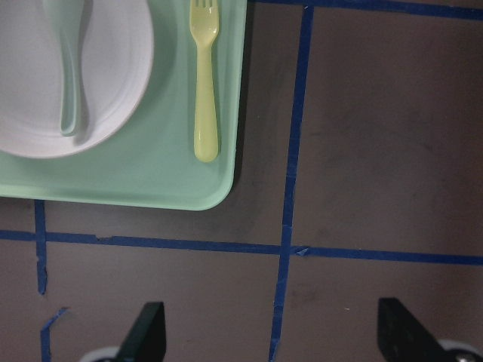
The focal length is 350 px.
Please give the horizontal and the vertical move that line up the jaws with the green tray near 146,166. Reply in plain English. Needs 10.6 cm left and 5.5 cm up to point at the green tray.
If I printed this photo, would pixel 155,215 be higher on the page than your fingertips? Yes.
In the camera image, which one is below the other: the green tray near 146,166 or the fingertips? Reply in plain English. In the camera image, the fingertips are below the green tray near 146,166.
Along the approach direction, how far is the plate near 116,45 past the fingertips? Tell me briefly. Looks like 16.6 cm.
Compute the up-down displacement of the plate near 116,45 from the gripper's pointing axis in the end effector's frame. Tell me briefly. That's 16.3 cm up, gripper frame.
